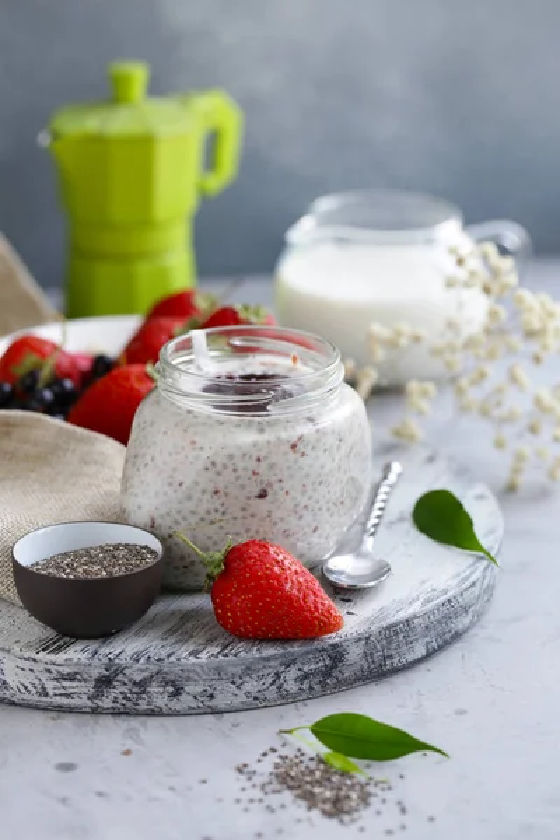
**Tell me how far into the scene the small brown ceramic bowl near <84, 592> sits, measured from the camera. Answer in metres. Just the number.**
0.677

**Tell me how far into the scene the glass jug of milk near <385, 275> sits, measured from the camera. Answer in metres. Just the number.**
0.965

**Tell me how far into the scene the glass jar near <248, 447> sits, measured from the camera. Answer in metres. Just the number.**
0.708

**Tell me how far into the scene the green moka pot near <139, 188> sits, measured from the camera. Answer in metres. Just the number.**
1.054

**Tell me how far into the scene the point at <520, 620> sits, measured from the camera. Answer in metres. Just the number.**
0.744

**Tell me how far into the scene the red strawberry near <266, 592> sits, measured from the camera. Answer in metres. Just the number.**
0.678

